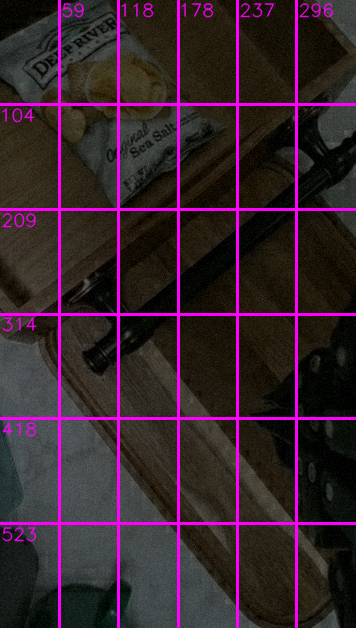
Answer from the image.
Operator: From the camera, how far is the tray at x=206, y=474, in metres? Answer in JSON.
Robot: {"value_m": 0.432}
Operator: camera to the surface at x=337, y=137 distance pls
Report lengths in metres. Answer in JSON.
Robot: {"value_m": 0.479}
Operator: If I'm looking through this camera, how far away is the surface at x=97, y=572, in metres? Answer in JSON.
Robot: {"value_m": 0.422}
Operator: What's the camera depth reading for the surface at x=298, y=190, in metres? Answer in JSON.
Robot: {"value_m": 0.394}
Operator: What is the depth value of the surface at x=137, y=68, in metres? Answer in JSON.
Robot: {"value_m": 0.392}
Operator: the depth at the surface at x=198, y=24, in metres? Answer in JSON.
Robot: {"value_m": 0.448}
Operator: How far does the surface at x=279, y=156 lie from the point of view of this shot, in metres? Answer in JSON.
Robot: {"value_m": 0.464}
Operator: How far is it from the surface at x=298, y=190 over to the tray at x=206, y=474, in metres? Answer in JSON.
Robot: {"value_m": 0.271}
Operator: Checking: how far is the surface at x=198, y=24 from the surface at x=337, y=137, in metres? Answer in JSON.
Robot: {"value_m": 0.179}
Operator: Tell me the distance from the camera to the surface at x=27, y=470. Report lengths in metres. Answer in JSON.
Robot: {"value_m": 0.423}
